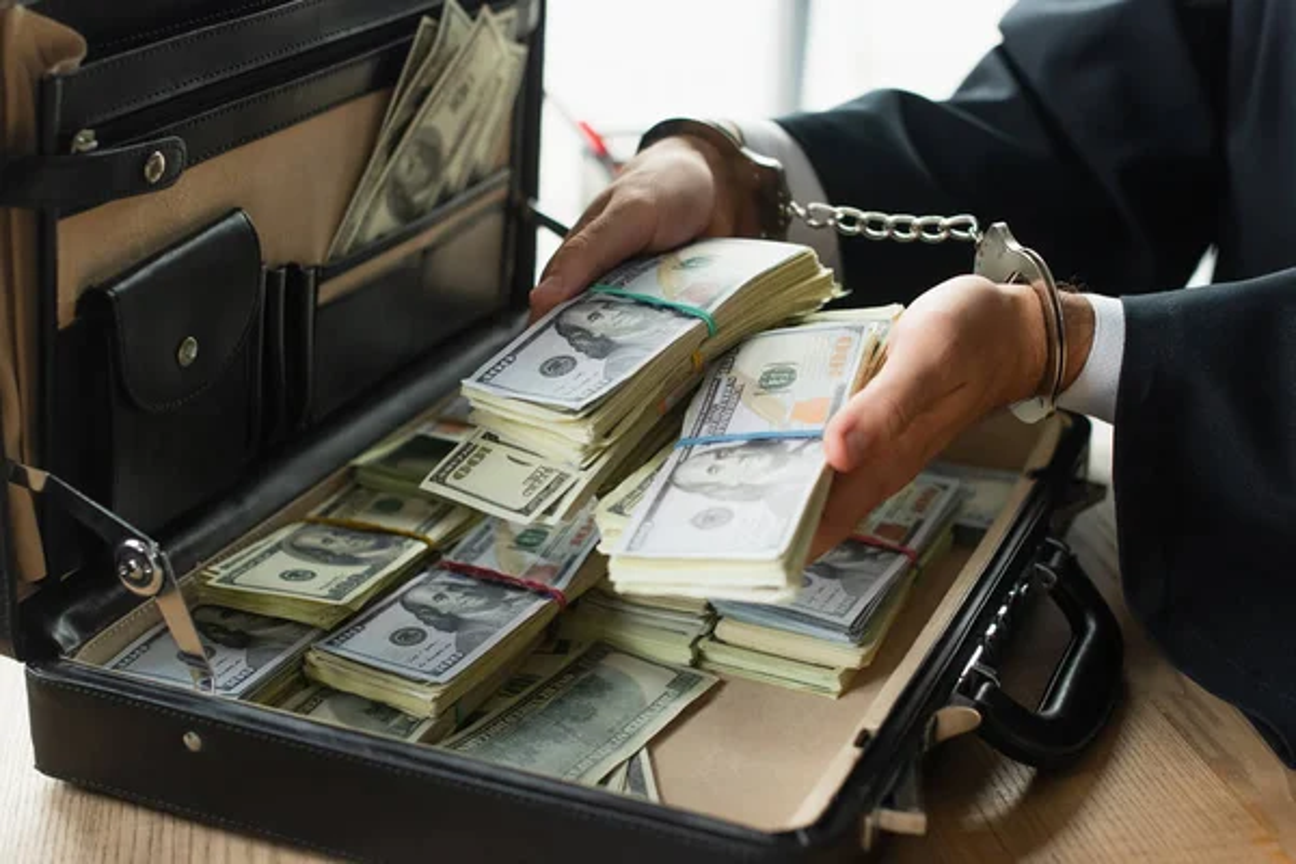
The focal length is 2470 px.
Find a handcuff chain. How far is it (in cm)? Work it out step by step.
Location: (886, 223)
Opposite edges: (789, 212), (979, 234)
Size in pixels = sqrt((979 - 789)^2 + (234 - 212)^2) = 191 px
Actual size: about 8.6 cm
Depth = focal length * actual size / size in pixels = 2470 * 8.6 / 191 = 111.2 cm
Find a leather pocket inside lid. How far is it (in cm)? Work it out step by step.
Location: (176, 374)
Opposite edges: (143, 528), (212, 223)
Size in pixels = sqrt((212 - 143)^2 + (528 - 223)^2) = 313 px
Actual size: about 12.0 cm
Depth = focal length * actual size / size in pixels = 2470 * 12.0 / 313 = 94.7 cm
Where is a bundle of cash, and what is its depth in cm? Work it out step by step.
Location: (614, 374)
Opposite edges: (441, 495), (791, 245)
Size in pixels = sqrt((791 - 441)^2 + (495 - 245)^2) = 430 px
Actual size: about 17.2 cm
Depth = focal length * actual size / size in pixels = 2470 * 17.2 / 430 = 98.8 cm
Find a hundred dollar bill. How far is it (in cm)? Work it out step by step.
Location: (621, 327)
Opposite edges: (469, 396), (785, 245)
Size in pixels = sqrt((785 - 469)^2 + (396 - 245)^2) = 350 px
Actual size: about 14.1 cm
Depth = focal length * actual size / size in pixels = 2470 * 14.1 / 350 = 99.5 cm
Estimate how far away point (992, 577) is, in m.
0.966
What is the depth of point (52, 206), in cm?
85.8
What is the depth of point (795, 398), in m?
0.949
